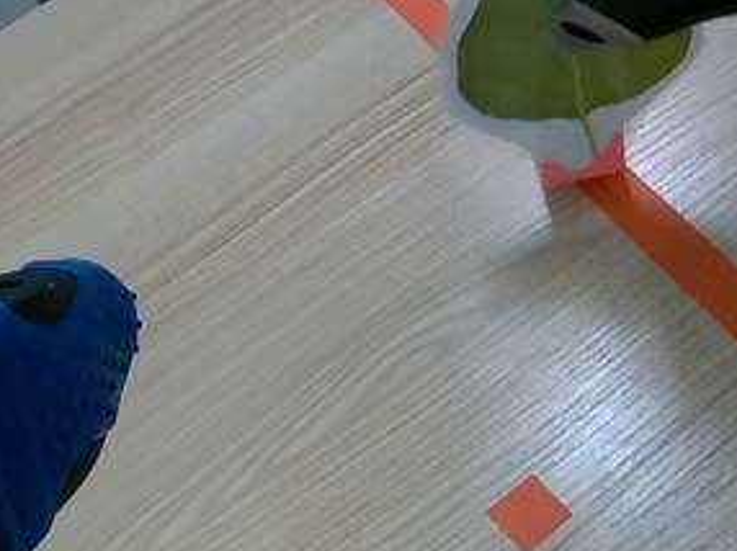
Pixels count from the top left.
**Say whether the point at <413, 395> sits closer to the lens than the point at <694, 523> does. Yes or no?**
No.

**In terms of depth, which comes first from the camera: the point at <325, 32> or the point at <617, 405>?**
The point at <617, 405>.

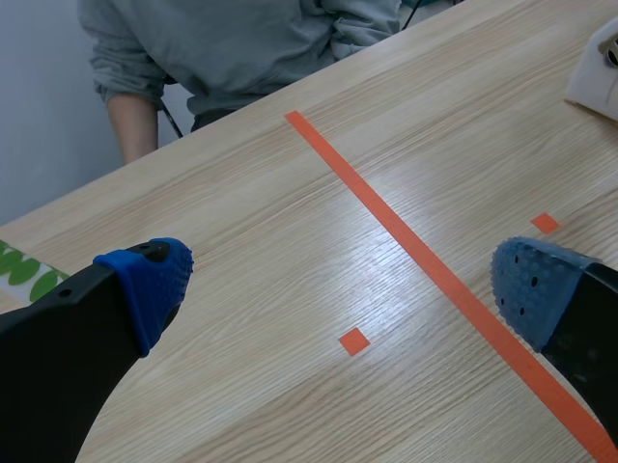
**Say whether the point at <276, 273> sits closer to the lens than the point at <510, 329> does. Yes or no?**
No.

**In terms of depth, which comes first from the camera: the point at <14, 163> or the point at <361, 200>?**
The point at <361, 200>.

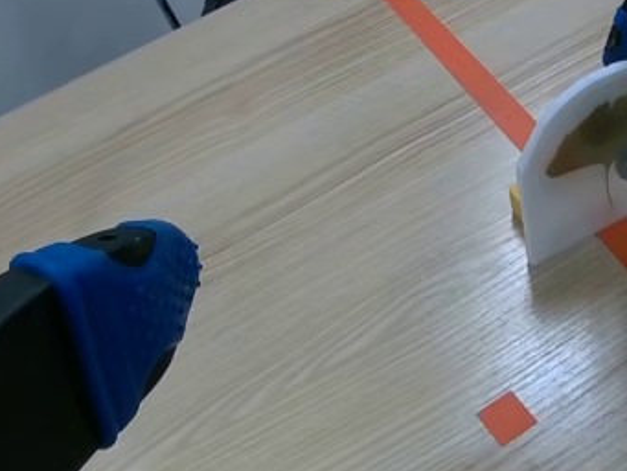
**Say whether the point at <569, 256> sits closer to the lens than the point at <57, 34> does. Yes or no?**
Yes.

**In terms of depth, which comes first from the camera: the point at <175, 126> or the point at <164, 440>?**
The point at <164, 440>.

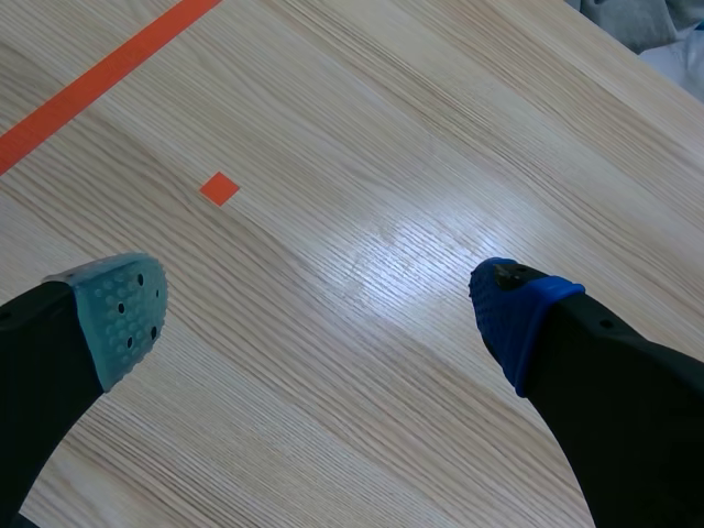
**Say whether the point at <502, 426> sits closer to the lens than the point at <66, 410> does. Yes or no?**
No.

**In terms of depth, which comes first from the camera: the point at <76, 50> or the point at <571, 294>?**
The point at <571, 294>.

